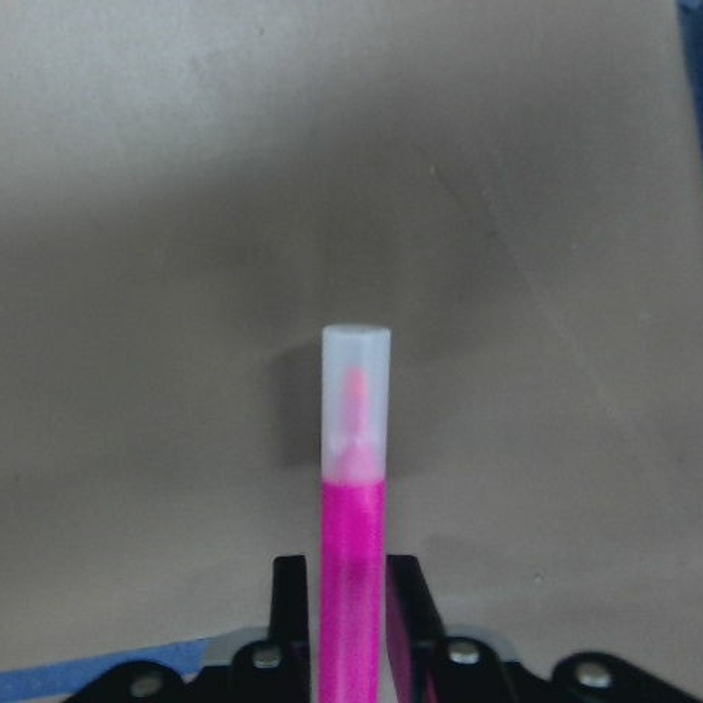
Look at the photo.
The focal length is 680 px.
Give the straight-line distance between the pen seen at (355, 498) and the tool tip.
2.3 centimetres
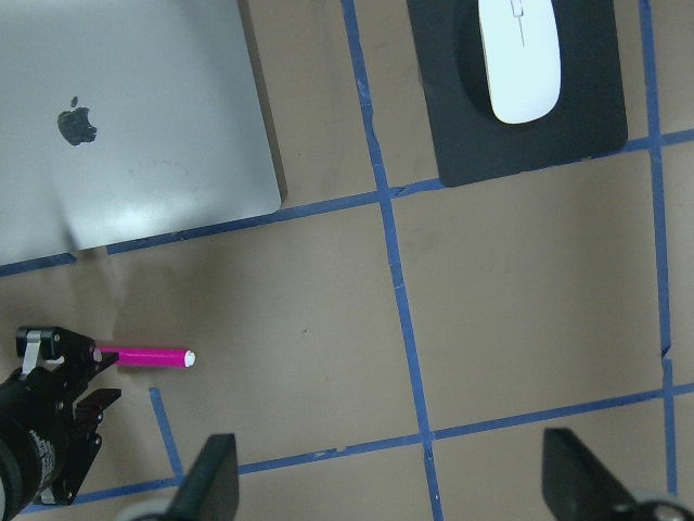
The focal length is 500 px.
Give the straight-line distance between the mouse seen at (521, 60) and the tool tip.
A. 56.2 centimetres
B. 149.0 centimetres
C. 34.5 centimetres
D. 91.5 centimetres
C. 34.5 centimetres
